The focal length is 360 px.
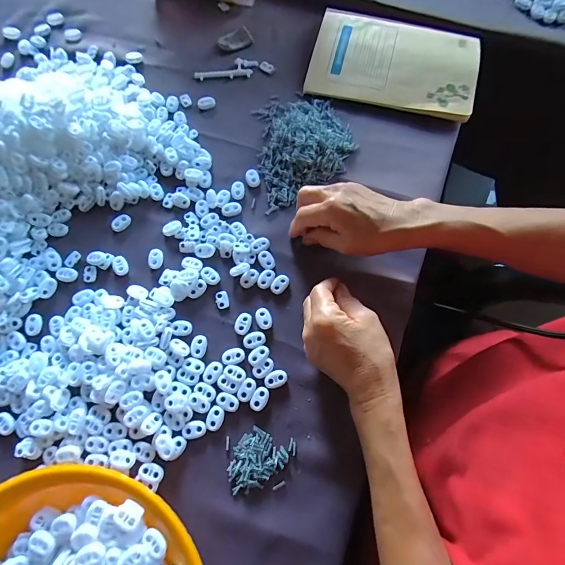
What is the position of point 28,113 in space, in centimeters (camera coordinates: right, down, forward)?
(-28.5, -18.9, 40.0)

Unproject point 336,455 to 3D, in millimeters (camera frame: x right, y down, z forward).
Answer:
(50, 159, 329)

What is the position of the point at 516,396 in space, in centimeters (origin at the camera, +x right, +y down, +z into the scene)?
(18.3, 8.9, 27.9)

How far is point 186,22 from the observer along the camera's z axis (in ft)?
1.69

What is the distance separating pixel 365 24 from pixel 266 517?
603 mm

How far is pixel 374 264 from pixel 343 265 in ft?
0.12

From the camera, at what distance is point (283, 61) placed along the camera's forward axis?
0.48 meters

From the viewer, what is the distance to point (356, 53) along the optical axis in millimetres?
477

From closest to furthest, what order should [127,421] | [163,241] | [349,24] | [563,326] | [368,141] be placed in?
1. [563,326]
2. [127,421]
3. [163,241]
4. [368,141]
5. [349,24]

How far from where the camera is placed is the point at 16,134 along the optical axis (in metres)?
0.39

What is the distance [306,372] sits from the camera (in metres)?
0.35

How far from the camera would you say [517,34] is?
47.7 centimetres

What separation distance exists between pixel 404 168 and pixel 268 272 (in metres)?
0.21

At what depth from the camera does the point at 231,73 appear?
48.3 centimetres

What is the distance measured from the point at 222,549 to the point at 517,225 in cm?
38.6

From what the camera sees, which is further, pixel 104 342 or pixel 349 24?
pixel 349 24

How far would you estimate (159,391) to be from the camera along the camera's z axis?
34.1 cm

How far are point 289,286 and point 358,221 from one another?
0.331 feet

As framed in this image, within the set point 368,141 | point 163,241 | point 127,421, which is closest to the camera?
point 127,421

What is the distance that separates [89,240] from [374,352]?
0.33m

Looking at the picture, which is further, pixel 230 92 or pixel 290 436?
pixel 230 92

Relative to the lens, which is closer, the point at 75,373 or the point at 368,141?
the point at 75,373

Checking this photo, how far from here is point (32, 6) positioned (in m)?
0.53
